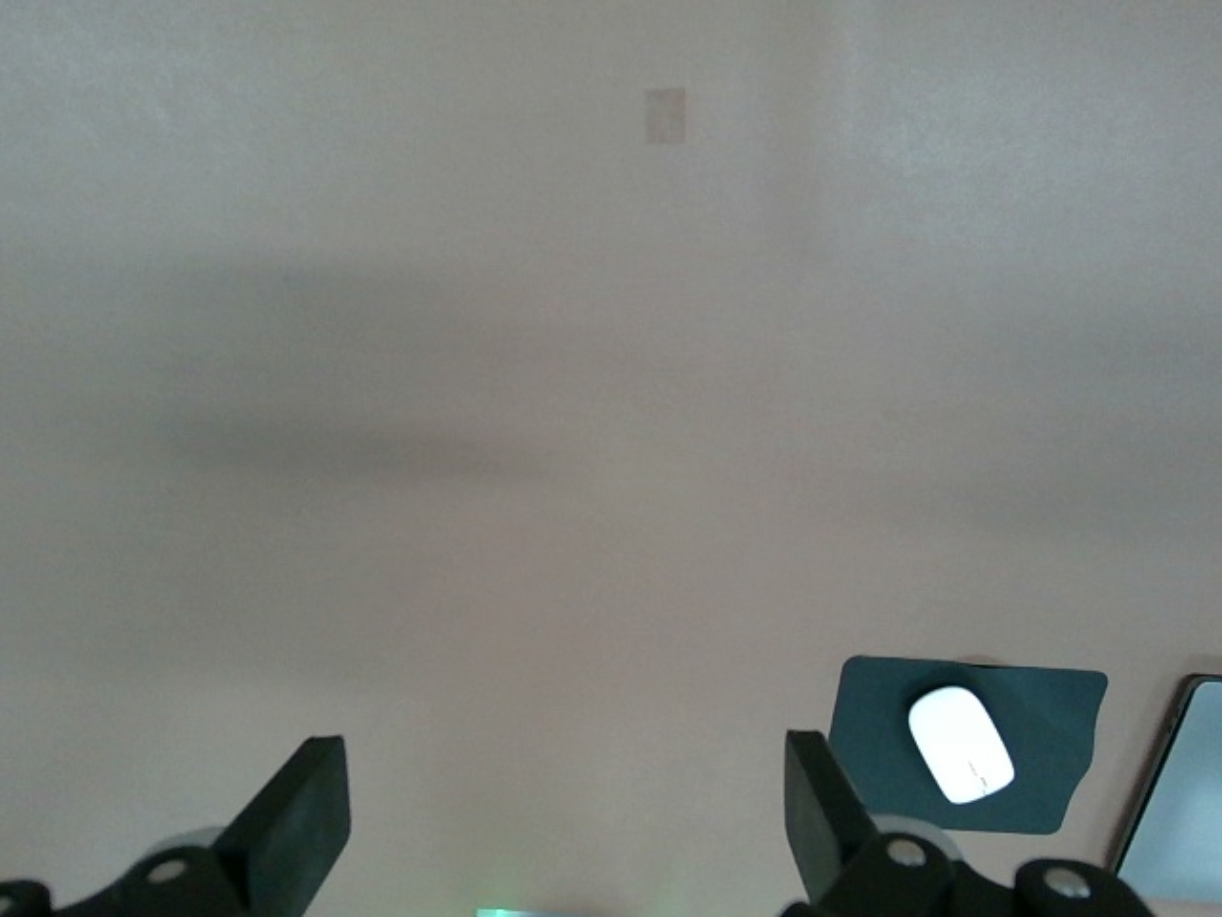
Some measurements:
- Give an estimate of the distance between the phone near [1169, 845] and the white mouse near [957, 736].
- Looks like 0.230m.
